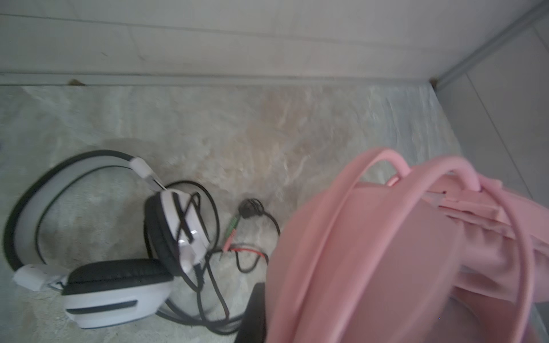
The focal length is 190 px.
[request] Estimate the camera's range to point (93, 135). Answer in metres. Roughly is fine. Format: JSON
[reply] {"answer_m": 0.31}
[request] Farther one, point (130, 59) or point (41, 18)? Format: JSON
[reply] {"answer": "point (130, 59)"}
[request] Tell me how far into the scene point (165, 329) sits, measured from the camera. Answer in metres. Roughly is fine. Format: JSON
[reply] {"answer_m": 0.26}
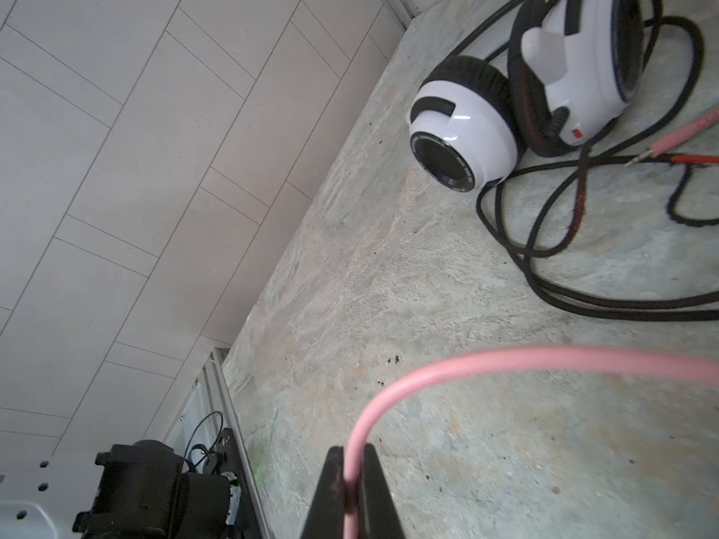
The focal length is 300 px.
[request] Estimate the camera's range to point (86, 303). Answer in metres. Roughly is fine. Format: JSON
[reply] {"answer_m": 0.49}
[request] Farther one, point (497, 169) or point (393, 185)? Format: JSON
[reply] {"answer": "point (393, 185)"}
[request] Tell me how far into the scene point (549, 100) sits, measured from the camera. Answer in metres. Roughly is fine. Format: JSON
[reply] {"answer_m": 0.20}
